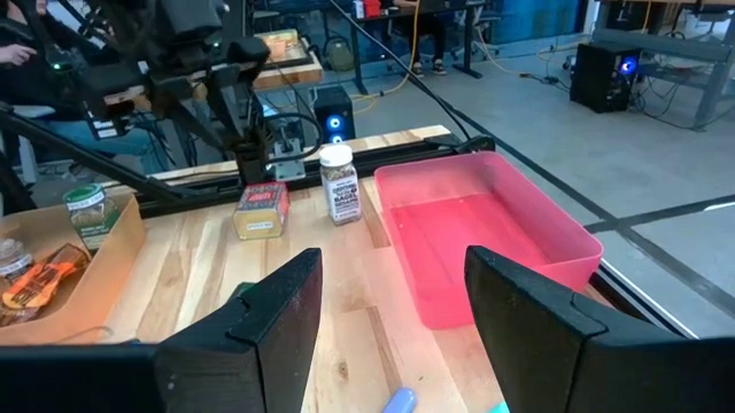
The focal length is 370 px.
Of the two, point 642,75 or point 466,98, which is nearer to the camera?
point 642,75

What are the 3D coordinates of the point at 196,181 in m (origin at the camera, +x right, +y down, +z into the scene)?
(-0.319, -0.049, 0.695)

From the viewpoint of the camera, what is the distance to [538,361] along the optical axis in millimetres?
77

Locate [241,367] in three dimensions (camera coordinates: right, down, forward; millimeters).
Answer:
(-18, 23, 53)

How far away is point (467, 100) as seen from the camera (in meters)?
3.451

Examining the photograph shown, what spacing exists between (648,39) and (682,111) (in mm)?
601

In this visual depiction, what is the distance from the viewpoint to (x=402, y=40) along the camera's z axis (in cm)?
399.7

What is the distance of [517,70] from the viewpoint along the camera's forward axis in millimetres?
4103

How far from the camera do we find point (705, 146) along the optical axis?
228.1 cm

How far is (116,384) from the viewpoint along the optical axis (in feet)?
0.116

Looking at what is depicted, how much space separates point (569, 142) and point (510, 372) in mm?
2782

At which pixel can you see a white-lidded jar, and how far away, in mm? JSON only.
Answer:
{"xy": [338, 184], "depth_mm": 521}

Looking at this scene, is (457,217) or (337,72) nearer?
(457,217)

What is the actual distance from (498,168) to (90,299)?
22.12 inches

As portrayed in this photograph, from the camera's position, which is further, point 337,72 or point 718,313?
point 337,72

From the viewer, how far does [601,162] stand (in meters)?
2.219

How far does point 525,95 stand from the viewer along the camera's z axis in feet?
11.184

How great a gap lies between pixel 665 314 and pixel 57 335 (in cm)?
61.4
